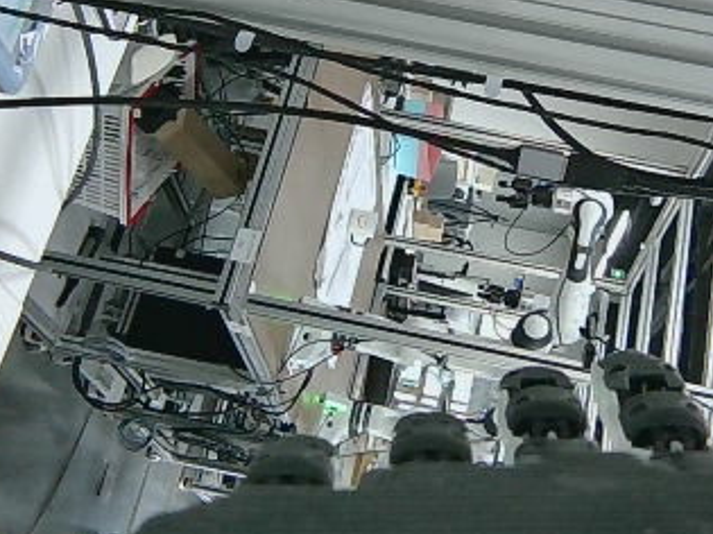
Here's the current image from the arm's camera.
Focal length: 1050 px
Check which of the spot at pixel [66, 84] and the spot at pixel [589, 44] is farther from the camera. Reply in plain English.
The spot at pixel [66, 84], by depth.
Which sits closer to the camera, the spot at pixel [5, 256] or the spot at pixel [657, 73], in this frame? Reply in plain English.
the spot at pixel [657, 73]
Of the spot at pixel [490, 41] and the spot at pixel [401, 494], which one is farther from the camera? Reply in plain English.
The spot at pixel [490, 41].
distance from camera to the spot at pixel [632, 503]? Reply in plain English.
I'd say 10 cm.
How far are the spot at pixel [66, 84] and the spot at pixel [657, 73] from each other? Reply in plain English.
approx 85 cm
